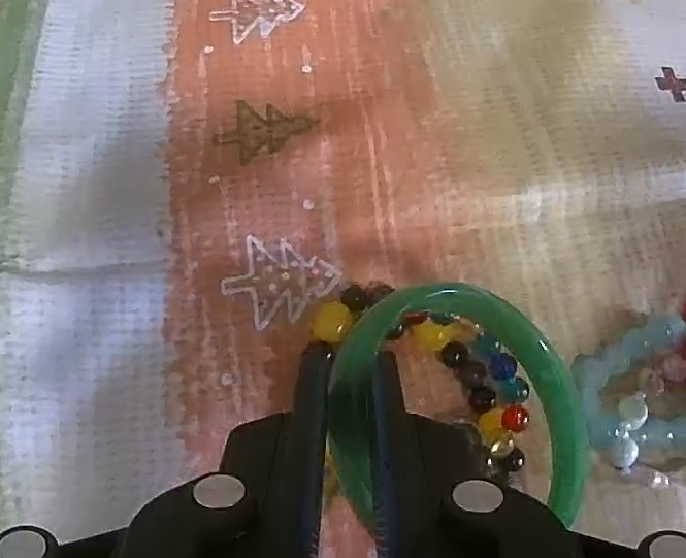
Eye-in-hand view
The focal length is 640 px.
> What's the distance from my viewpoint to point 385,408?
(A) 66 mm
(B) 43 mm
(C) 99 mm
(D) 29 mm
(C) 99 mm
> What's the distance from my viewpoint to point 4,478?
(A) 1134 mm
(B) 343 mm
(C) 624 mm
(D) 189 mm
(D) 189 mm
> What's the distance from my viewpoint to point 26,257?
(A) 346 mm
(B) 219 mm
(B) 219 mm
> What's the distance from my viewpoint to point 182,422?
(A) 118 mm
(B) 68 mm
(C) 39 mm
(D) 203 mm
(D) 203 mm
